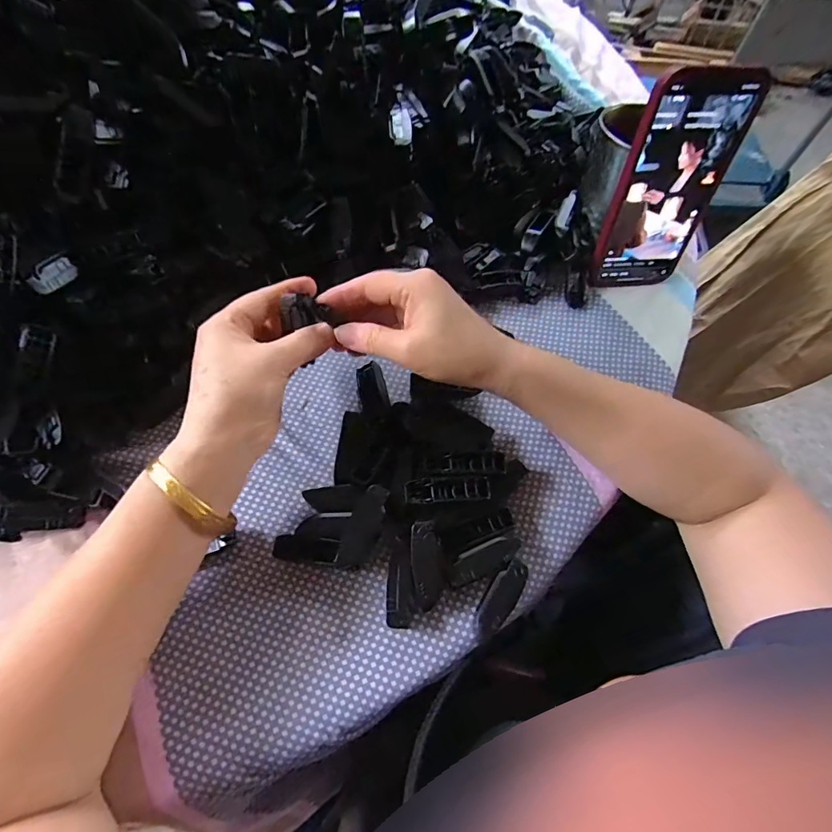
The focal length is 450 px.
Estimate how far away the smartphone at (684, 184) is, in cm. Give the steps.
Edge pixels: (724, 65), (608, 286)
Physical size parallel to the image plane ≈ 19.2 cm
Apparent size = √((724 − 608)² + (286 − 65)²) = 250 px
Distance = focal length × physical size ÷ apparent size = 450 × 19.2 ÷ 250 = 34.6 cm
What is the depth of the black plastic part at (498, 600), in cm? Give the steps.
Edge pixels: (521, 560), (478, 641)
Physical size parallel to the image plane ≈ 5.8 cm
Apparent size = √((521 − 478)² + (641 − 560)²) = 92 px
Distance = focal length × physical size ÷ apparent size = 450 × 5.8 ÷ 92 = 28.4 cm
